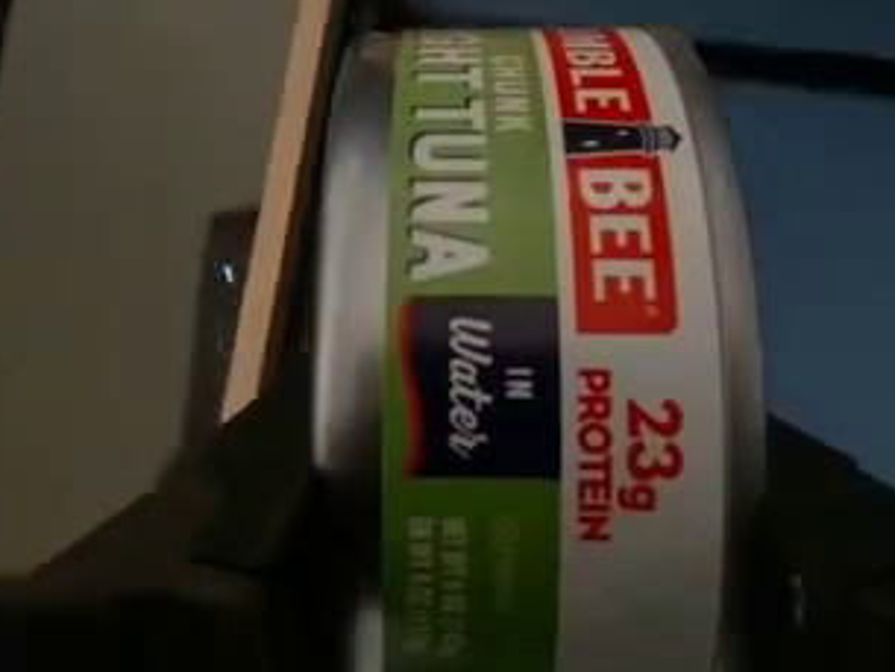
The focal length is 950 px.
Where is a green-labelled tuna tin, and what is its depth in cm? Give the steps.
Pixel: (541, 424)
Opposite edges: (315, 390), (758, 390)
Apparent size = 758 - 315 = 443 px
Actual size ≈ 3.4 cm
Depth = focal length · actual size / apparent size = 950 · 3.4 / 443 = 7.3 cm
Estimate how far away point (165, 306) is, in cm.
130.7
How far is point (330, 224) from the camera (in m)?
0.079
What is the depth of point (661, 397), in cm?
7.2
